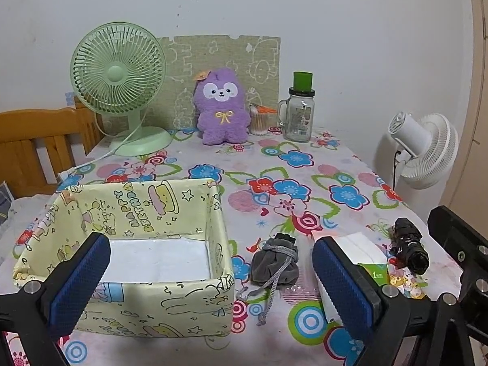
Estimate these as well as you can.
If only the left half of the picture were kept, would the mint-green fan be cropped out?
no
If I push the mint-green fan from its right side, will it move away from the centre or toward the centre of the photo?
away from the centre
